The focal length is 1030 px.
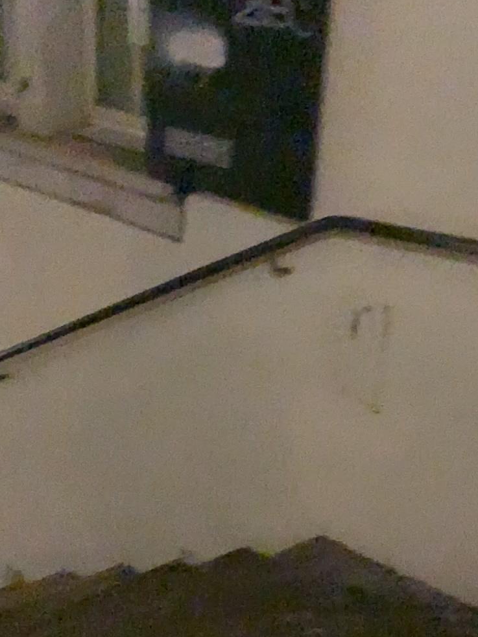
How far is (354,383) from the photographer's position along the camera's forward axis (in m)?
2.63

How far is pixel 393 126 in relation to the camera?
240cm

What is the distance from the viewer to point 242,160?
2.72 m

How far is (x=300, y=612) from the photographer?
2410mm

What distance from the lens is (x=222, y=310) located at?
9.78 feet

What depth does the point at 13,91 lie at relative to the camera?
3845mm

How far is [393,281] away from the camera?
2.49 meters

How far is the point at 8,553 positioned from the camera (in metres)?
4.12

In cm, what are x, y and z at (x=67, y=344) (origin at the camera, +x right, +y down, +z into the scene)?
(-59, 9, 360)

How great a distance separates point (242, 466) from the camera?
3.02m

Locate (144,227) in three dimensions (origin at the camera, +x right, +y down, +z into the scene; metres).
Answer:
(-0.28, -0.27, 3.16)

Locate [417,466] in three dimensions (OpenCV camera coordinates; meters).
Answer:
(0.44, 0.36, 2.52)
